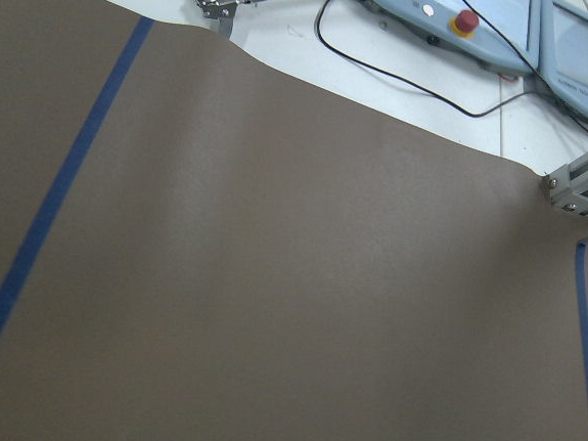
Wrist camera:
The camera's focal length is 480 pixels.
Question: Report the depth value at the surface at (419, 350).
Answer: 32.0 centimetres

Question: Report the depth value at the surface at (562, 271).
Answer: 39.2 centimetres

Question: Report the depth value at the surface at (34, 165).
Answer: 29.4 centimetres

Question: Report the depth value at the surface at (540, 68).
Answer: 64.8 centimetres

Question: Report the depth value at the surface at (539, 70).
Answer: 64.8 centimetres

